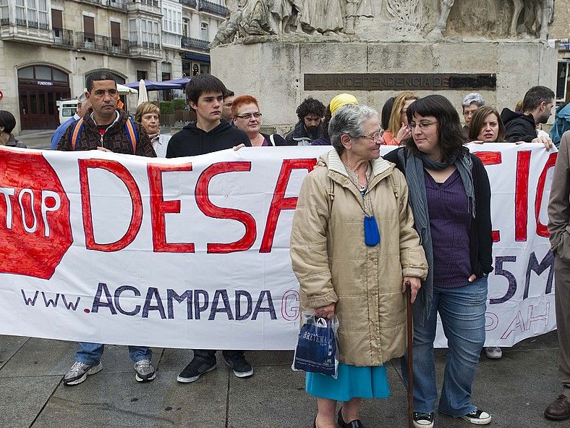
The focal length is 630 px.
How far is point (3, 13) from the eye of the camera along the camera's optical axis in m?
42.6

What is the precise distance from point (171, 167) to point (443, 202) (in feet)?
6.49

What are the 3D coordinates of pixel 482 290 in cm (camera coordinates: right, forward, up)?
(112, 356, -43)

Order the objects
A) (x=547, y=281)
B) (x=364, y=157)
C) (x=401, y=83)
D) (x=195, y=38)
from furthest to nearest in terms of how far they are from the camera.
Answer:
(x=195, y=38)
(x=401, y=83)
(x=547, y=281)
(x=364, y=157)

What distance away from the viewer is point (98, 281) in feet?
14.8

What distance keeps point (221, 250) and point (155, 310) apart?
64 cm

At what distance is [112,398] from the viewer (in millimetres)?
4136

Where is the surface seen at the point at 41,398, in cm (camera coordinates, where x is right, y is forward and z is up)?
(-159, 413, -121)

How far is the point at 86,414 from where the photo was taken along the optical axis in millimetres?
3899

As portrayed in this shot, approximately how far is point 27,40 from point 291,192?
43.4 m

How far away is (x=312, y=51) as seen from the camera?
9.13m

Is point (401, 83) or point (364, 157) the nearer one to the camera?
point (364, 157)

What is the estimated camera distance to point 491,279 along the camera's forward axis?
463 centimetres

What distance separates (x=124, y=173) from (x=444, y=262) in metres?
2.34

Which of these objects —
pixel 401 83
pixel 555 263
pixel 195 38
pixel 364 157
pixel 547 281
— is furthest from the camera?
pixel 195 38

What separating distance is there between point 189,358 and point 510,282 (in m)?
2.48

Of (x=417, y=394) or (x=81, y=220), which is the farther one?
(x=81, y=220)

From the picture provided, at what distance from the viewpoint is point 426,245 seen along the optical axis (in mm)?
3427

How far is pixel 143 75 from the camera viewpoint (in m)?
56.2

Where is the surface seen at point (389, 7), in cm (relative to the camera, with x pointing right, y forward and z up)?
(156, 945, 308)

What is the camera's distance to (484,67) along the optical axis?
9362mm

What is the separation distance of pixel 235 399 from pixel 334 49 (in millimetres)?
6272

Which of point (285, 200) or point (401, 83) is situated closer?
point (285, 200)
